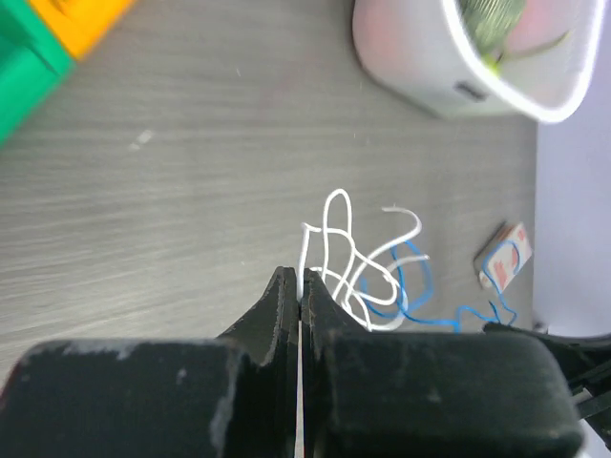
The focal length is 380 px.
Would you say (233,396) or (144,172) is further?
(144,172)

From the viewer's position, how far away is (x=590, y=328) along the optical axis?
697 mm

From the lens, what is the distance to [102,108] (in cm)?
29.9

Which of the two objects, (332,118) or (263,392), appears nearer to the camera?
(263,392)

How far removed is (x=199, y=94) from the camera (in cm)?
34.0

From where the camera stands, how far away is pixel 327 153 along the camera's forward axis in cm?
42.4

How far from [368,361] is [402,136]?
1.600 ft

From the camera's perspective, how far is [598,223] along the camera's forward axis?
652 mm

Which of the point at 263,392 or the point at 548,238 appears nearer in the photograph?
the point at 263,392

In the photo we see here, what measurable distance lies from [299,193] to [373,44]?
0.573ft

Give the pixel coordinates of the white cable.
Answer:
(355, 275)

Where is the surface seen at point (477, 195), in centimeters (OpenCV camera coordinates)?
(27.0, -5.7, 58.8)

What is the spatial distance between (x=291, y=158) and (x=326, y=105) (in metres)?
0.08

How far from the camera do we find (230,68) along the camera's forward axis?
0.35 m

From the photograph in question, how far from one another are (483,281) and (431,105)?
304 mm

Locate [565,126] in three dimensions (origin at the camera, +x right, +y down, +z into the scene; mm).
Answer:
(469, -189, 670)

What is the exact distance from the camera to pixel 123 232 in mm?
315

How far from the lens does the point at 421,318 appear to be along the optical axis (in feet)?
1.76
